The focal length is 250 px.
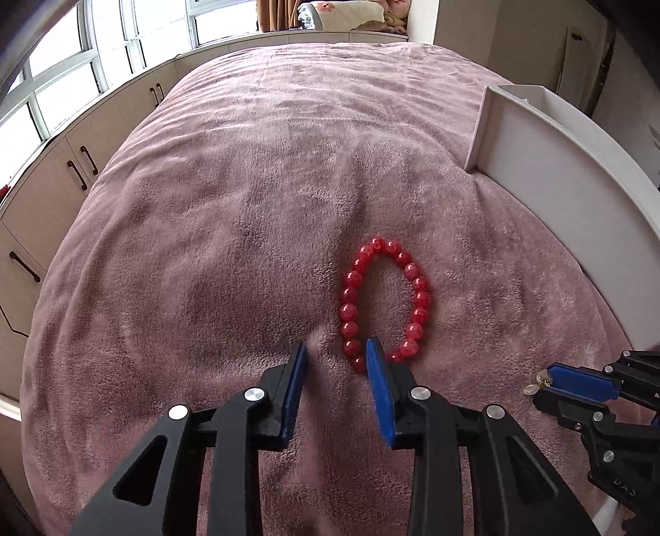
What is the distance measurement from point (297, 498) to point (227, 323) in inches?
3.74

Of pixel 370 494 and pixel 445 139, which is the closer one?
pixel 370 494

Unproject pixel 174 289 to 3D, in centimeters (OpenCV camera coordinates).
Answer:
(-9.3, 0.3, 12.8)

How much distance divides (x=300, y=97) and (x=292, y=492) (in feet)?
1.222

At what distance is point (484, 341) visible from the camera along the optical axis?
12.5 cm

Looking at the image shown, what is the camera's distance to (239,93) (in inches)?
10.50

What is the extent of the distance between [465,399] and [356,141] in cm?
21.4

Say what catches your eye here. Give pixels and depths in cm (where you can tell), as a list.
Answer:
- pink blanket (248, 206): 15.8 cm
- glossy red bracelet (386, 301)

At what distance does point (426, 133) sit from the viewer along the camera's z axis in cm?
22.1

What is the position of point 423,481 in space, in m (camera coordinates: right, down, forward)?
(0.022, 0.048, 0.045)

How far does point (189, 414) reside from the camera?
6.3cm

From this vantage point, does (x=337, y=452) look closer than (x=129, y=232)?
Yes

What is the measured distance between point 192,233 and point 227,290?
0.176ft

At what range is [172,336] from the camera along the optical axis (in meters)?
0.116

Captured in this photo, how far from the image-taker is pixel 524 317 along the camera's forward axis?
0.131 m

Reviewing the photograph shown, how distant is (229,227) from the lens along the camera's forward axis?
0.149 metres

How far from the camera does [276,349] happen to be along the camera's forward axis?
4.71 inches

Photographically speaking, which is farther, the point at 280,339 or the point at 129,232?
the point at 129,232
